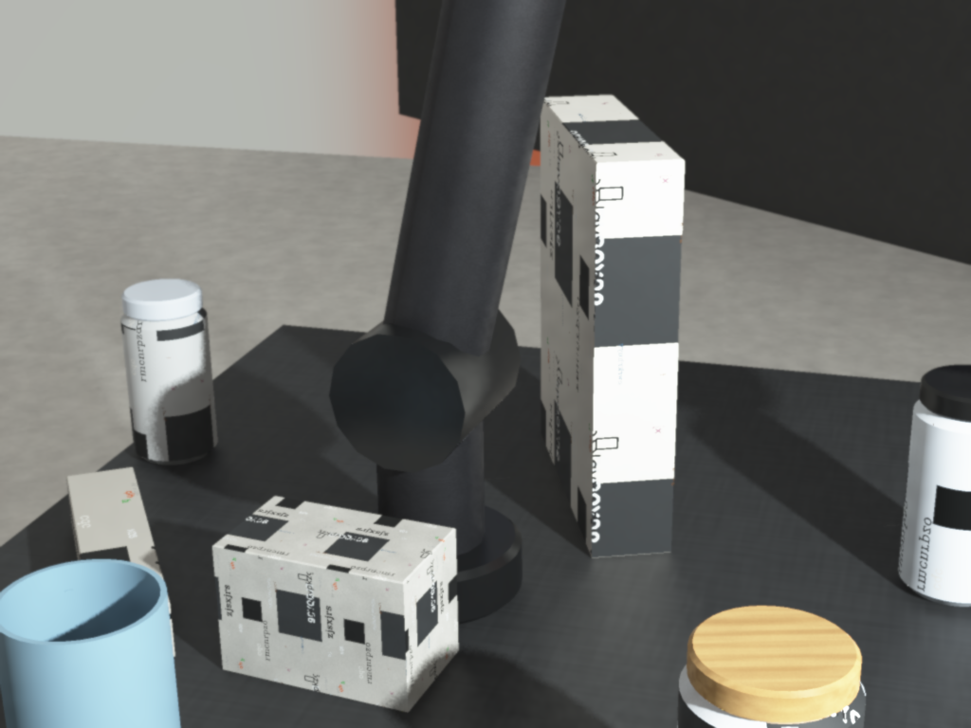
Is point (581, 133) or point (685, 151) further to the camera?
point (685, 151)

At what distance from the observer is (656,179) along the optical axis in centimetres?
89.2

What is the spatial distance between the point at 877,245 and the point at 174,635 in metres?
3.729

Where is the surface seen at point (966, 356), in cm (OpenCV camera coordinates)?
(111.0, -1.6, 350.4)

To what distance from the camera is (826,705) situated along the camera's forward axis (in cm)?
59.2

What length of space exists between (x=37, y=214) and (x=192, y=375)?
3922 millimetres

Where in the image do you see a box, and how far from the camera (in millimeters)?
[610,319], 919 millimeters

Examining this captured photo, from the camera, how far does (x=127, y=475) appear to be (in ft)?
3.342

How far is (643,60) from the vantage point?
4.999m

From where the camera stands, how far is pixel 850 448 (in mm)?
1131

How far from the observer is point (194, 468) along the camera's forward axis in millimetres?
1114

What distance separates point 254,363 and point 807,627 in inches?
30.31

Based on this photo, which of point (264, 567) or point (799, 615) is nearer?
point (799, 615)

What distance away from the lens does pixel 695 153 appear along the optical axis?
16.097 feet

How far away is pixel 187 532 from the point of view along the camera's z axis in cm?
101.8

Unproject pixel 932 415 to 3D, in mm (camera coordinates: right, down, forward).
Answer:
(260, 30, 885)

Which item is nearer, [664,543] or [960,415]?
[960,415]

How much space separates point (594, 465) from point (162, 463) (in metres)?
0.347
